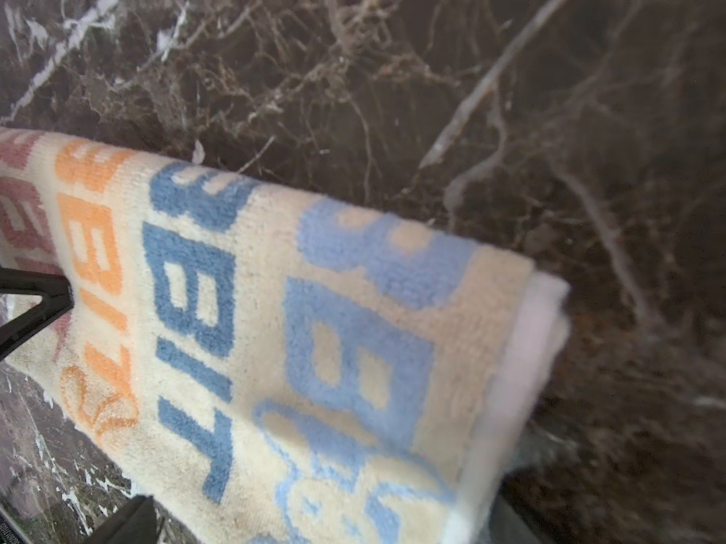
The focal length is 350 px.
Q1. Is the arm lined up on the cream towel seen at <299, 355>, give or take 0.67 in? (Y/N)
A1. N.

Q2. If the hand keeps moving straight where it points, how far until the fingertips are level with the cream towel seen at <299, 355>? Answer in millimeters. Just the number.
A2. 26

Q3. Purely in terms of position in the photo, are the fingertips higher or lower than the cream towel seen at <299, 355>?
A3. Lower.

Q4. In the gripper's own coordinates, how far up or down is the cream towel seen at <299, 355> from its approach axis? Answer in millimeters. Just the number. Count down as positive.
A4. -31

